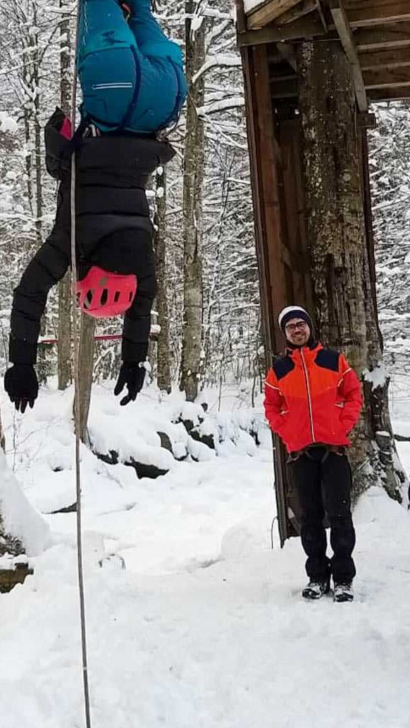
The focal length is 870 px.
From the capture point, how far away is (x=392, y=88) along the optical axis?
9.67 metres

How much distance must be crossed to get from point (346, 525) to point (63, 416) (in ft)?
28.6

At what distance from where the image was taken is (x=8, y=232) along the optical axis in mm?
20184

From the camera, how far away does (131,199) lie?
3.24 m

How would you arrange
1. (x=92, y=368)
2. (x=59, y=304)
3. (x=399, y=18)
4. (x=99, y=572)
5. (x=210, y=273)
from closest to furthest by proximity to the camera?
(x=99, y=572) < (x=399, y=18) < (x=92, y=368) < (x=59, y=304) < (x=210, y=273)

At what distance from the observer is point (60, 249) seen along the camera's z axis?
3228mm

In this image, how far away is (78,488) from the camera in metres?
2.60

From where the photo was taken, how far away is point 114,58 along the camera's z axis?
121 inches

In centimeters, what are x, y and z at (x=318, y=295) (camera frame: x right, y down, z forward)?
(108, -67, 833)

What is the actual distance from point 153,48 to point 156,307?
43.4ft

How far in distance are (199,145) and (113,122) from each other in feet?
38.5

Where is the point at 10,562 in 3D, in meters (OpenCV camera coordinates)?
(-1.22, 1.24, 5.54)

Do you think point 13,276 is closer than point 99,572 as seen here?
No

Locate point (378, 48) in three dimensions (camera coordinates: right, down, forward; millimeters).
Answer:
(1740, -3162, 8472)

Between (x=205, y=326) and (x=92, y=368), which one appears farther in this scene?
(x=205, y=326)

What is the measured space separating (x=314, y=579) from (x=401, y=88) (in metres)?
6.13

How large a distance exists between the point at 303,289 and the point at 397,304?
556 inches

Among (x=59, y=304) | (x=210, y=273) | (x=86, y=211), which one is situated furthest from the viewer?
(x=210, y=273)

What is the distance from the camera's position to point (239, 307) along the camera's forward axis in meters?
22.4

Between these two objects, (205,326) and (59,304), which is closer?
(59,304)

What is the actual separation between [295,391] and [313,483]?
0.62 metres

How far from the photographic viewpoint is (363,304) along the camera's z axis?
8.23 metres

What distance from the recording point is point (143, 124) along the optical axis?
127 inches
